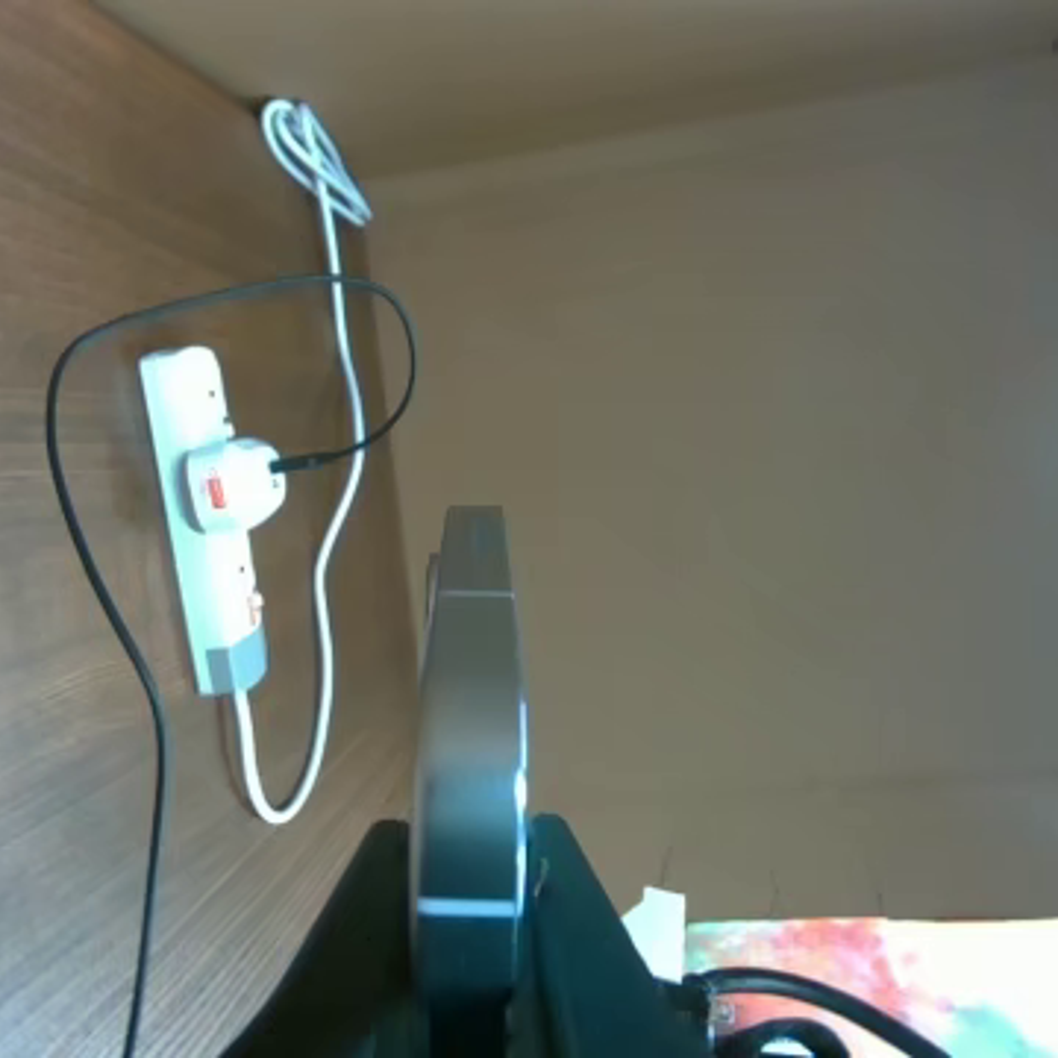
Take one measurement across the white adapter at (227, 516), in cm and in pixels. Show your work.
True size ≈ 20.3 cm
Endpoints: (198, 348), (256, 684)
Apparent size = √((256 - 198)² + (684 - 348)²) = 341 px
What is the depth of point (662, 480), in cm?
89.2
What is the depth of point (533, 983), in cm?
7.3
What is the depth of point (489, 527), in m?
0.107
